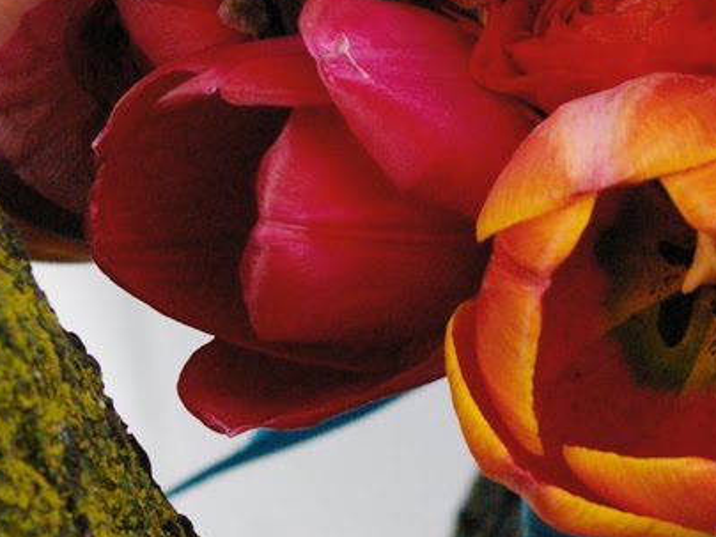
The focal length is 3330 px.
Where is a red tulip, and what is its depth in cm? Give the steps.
Location: (307, 208)
Edge pixels: (185, 399), (440, 20)
Apparent size = √((440 - 185)² + (399 - 20)²) = 457 px
Physical size ≈ 6.2 cm
Depth = focal length × physical size / apparent size = 3330 × 6.2 / 457 = 45.2 cm
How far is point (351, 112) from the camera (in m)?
0.442
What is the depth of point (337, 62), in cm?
44.2
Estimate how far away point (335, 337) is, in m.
0.462
